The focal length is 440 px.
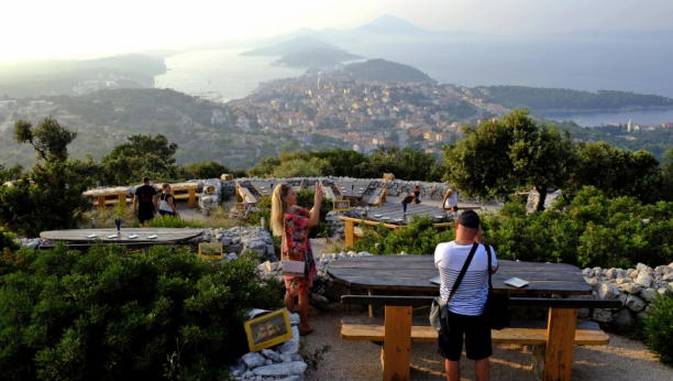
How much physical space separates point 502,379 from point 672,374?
1.38 m

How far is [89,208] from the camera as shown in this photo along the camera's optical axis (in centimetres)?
948

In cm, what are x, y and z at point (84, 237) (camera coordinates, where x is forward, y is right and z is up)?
(653, -371, -69)

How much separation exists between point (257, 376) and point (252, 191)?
12.0 m

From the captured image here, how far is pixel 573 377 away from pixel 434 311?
1.46 metres

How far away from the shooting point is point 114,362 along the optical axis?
271 cm

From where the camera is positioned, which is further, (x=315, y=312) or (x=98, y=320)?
(x=315, y=312)

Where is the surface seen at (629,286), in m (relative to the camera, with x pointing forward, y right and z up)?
(4.51, 2.98, -0.98)

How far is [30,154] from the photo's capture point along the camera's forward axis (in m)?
60.5

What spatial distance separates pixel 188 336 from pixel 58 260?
4.77ft

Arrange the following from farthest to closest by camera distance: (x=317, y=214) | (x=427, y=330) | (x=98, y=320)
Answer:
(x=317, y=214), (x=427, y=330), (x=98, y=320)

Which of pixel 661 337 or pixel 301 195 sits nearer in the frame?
pixel 661 337

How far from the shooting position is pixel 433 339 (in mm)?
3322

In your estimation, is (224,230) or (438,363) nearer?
(438,363)

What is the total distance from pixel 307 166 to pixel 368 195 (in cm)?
411

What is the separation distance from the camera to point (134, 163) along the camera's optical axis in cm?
2145

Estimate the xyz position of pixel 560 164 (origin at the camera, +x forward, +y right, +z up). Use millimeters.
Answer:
(12102, 6101, 705)

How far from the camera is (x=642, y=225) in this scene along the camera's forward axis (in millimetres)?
6785

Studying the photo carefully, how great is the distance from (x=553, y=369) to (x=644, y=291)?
184 centimetres

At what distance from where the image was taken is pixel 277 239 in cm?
855

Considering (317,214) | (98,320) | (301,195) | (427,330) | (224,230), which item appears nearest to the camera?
(98,320)

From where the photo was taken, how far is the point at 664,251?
6.06 meters

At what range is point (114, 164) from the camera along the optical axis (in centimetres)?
2116
